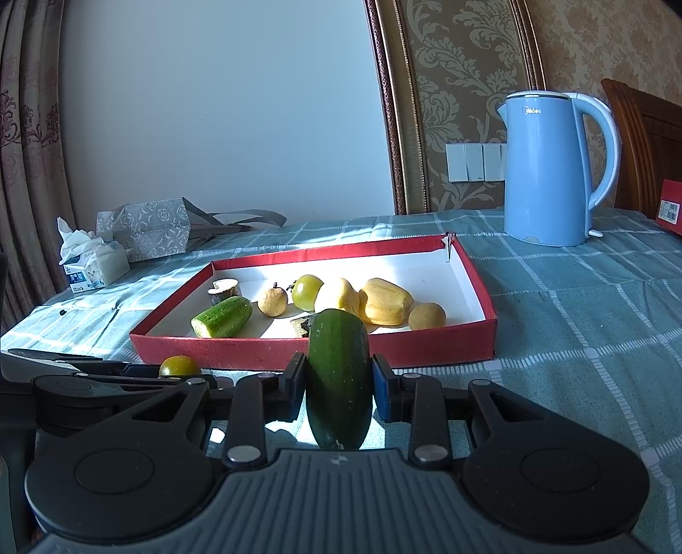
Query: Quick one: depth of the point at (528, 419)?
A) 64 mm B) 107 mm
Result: A
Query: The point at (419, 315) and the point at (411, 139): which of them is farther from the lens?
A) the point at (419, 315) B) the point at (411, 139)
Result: B
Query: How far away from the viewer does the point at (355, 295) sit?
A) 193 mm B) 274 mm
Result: B
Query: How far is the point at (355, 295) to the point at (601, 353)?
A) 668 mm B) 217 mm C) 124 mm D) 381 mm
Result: B
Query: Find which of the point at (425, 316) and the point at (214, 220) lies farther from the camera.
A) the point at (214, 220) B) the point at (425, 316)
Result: A
